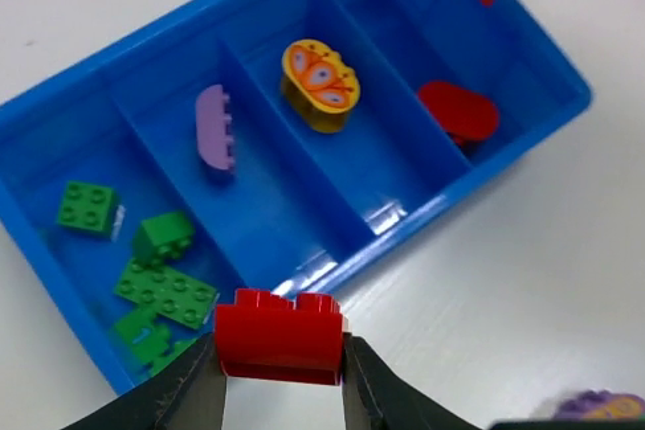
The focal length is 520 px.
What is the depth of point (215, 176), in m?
0.368
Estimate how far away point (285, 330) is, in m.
0.131
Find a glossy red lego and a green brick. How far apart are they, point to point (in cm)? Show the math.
Glossy red lego: pixel (270, 339), depth ≈ 13.1 cm
Green brick: pixel (88, 207), depth ≈ 34.8 cm
Difference in the image plane ≈ 15.3 cm
Depth difference = 34.8 - 13.1 = 21.7 cm
Distance = √(difference in the image plane² + depth difference²) = √(15.3² + 21.7²) = 26.6 cm
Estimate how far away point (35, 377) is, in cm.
34.4
